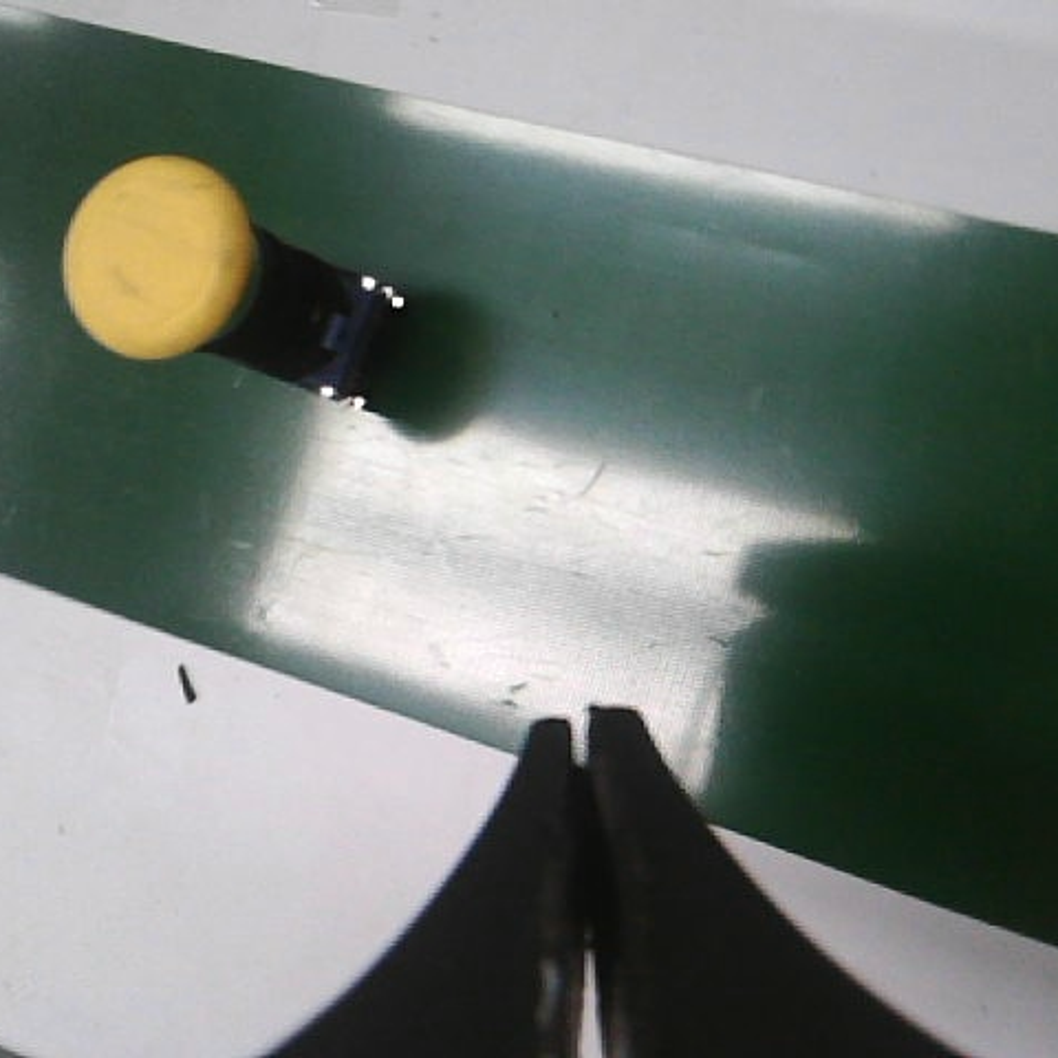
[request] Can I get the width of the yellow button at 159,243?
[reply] To grasp the yellow button at 159,243, the gripper must open about 3.6 cm.
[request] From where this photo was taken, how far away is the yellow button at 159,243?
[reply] Looking through the camera, the yellow button at 159,243 is about 20.0 cm away.
